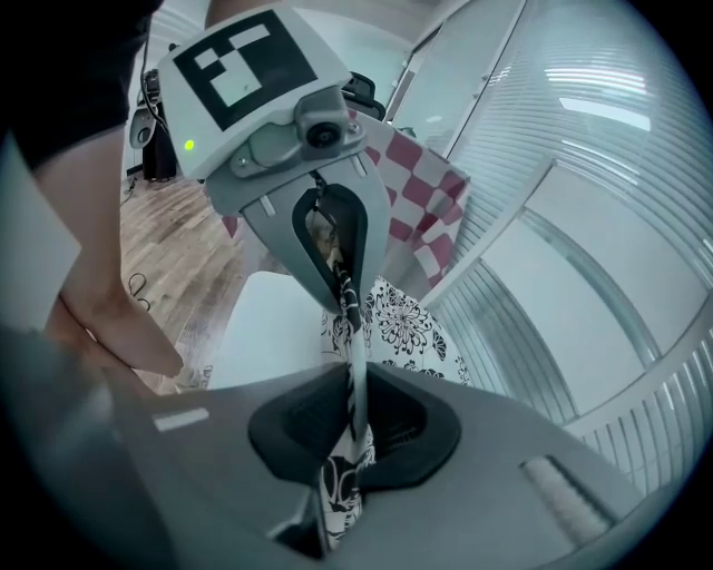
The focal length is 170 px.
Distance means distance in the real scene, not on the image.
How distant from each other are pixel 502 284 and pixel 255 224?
13.98 inches

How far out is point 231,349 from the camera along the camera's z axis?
19.3cm

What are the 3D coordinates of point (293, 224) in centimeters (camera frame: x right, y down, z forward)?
(-4.3, -3.6, 10.8)

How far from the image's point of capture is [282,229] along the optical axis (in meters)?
0.106

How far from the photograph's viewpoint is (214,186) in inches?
3.13

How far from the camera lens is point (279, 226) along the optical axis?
10.4cm

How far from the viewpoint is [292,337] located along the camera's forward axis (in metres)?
0.238

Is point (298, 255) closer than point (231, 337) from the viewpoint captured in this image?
Yes

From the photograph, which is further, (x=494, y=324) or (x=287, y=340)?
(x=494, y=324)

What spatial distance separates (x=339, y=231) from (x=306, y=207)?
0.036 metres

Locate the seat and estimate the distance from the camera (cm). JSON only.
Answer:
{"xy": [272, 328], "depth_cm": 23.6}

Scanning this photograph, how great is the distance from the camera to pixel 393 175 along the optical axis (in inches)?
15.39

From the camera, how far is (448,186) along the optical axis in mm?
409

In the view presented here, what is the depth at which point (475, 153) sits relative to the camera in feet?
1.324

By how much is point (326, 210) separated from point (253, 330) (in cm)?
20.8

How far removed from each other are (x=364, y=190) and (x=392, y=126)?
354 millimetres

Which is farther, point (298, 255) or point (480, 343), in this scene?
point (480, 343)

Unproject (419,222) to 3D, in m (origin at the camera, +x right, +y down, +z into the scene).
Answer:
(0.195, -0.168, 0.477)
